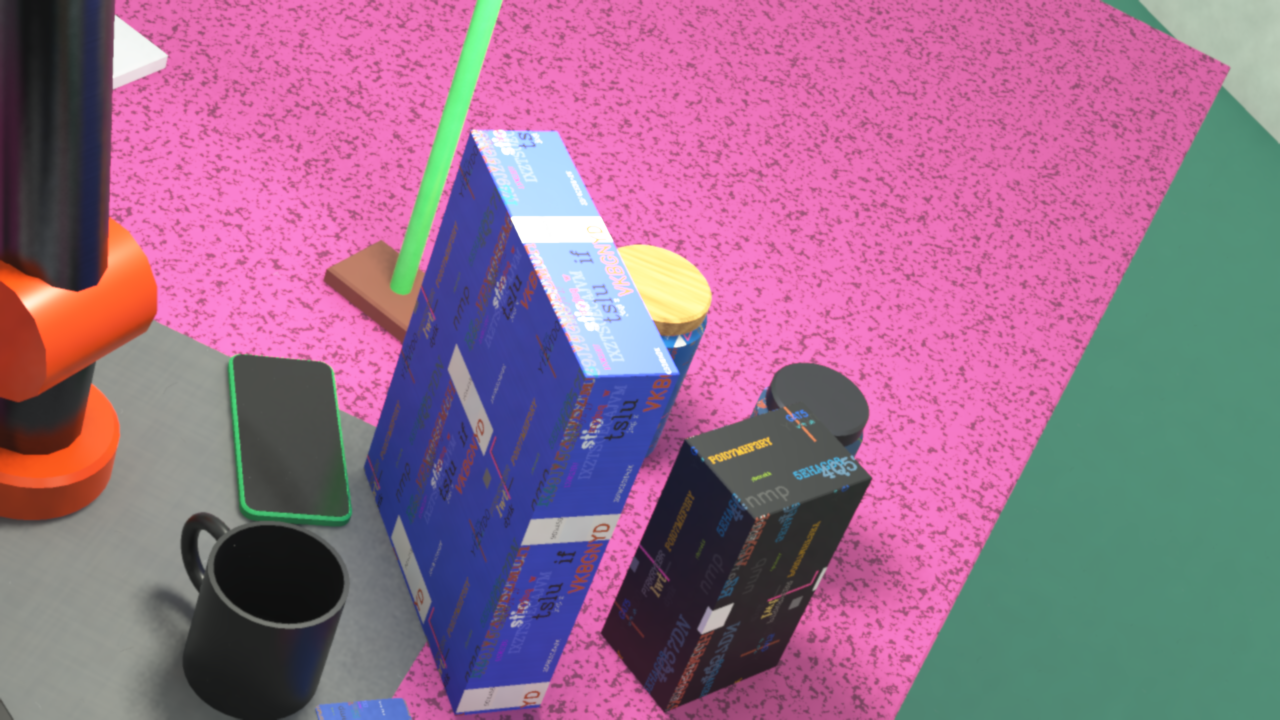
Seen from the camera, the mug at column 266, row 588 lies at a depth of 1.4 metres.
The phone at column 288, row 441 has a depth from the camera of 1.5 metres.
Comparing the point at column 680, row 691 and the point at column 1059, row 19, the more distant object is the point at column 1059, row 19.
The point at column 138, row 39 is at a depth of 1.7 metres.
